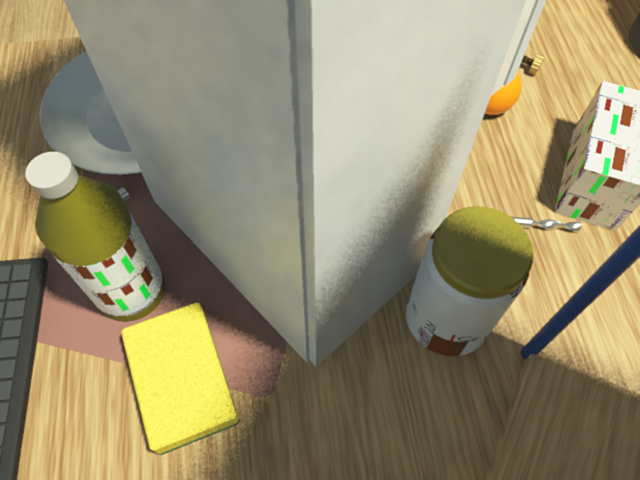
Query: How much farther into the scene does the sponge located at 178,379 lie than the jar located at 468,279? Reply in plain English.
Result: Taking the jar located at 468,279 as the reference, the sponge located at 178,379 is farther away by 8.0cm.
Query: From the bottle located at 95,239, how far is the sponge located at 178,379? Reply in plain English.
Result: The real-world distance between the bottle located at 95,239 and the sponge located at 178,379 is approximately 14.4cm.
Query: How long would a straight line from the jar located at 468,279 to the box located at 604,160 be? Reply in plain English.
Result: distance from the jar located at 468,279 to the box located at 604,160 is roughly 23.1cm
